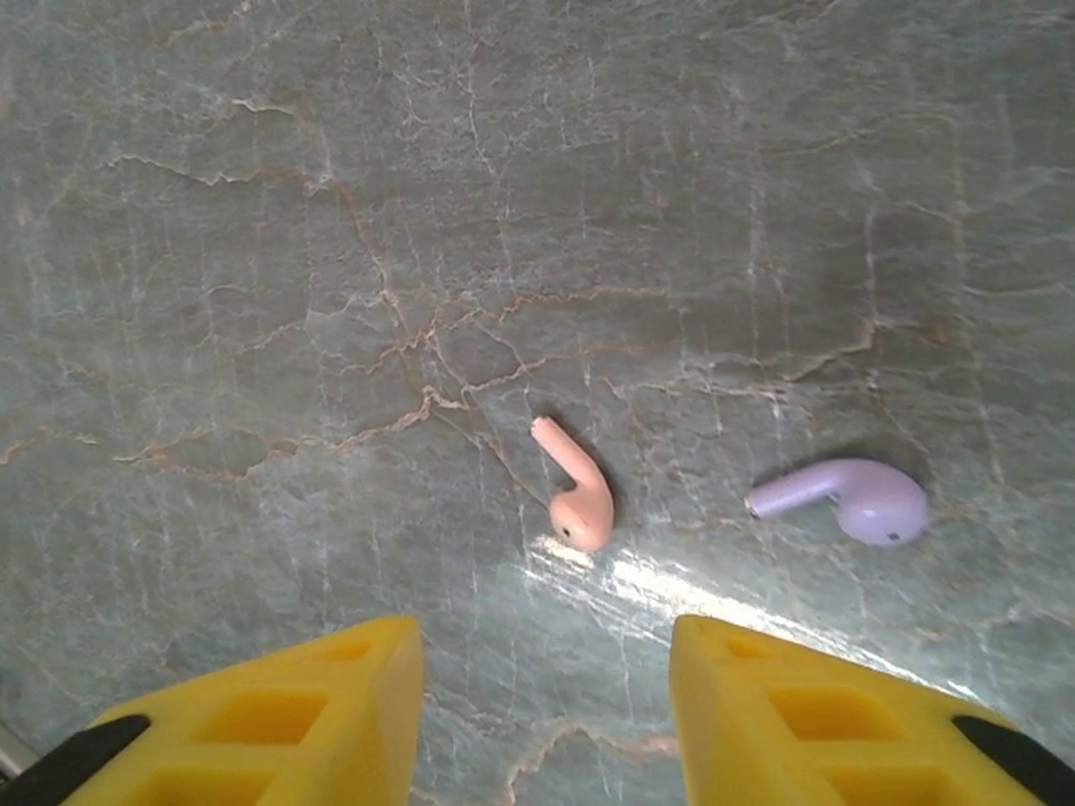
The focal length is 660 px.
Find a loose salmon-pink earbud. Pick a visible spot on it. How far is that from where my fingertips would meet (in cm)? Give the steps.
Where the fingertips would meet: pixel (546, 644), depth: about 9.3 cm
Loose salmon-pink earbud: pixel (585, 519), depth: about 14.7 cm
Forward = object depth - fingertip depth = 14.7 - 9.3 = 5.4 cm
Right of the fingertips: about 0.9 cm
Down from the fingertips: about -0.8 cm
Distance = sqrt(forward^2 + right^2 + down^2) = sqrt(5.4^2 + 0.9^2 + (-0.8)^2) = 5.5 cm
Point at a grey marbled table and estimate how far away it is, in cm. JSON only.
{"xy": [252, 254], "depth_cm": 19.5}
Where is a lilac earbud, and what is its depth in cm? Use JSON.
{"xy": [847, 497], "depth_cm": 12.3}
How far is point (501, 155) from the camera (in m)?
0.153
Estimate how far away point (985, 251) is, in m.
0.115
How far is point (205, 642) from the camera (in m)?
0.239
